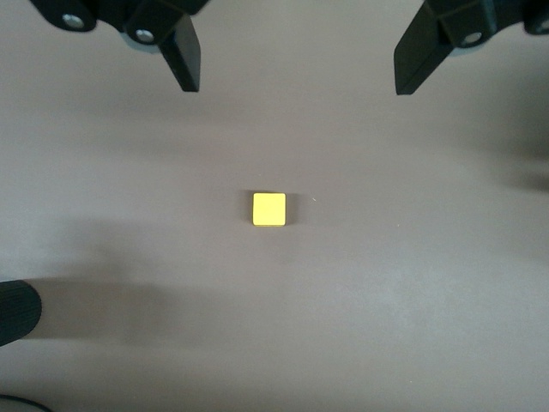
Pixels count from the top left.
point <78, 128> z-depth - 58.1 cm.
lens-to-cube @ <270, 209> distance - 51.7 cm.
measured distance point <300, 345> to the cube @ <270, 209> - 23.1 cm.
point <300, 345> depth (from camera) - 54.2 cm.
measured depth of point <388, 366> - 54.0 cm.
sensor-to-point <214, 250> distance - 55.9 cm.
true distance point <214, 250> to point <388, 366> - 34.3 cm.
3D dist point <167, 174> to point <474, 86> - 57.2 cm.
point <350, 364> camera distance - 53.9 cm.
